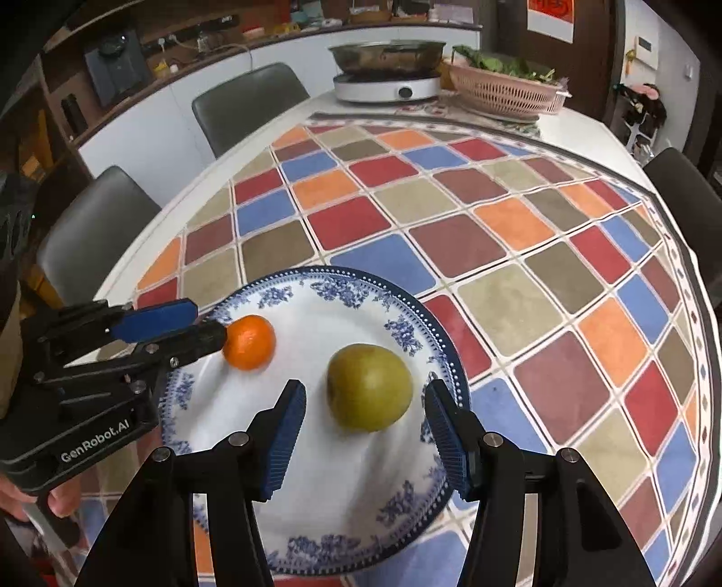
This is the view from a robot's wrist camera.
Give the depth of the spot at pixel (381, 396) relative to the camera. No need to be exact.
126 mm
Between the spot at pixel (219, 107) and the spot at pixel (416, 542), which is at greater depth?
the spot at pixel (219, 107)
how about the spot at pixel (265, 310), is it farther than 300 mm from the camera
no
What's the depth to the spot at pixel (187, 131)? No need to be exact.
691 mm
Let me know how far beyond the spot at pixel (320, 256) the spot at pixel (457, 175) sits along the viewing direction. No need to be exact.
50 mm
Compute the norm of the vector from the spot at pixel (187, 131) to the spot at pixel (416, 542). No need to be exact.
1173 mm
